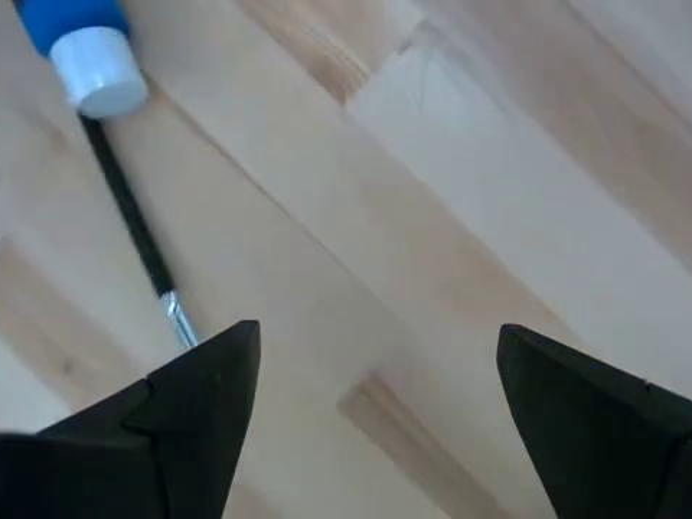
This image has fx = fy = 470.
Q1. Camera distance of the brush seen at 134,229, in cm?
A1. approx. 18.7 cm

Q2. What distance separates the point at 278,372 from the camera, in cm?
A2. approx. 19.0 cm

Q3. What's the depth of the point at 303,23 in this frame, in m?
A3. approx. 0.175 m

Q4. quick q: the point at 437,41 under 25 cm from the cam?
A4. yes

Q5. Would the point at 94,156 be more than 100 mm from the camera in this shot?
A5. yes

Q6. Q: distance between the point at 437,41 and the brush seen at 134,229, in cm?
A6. approx. 13.7 cm

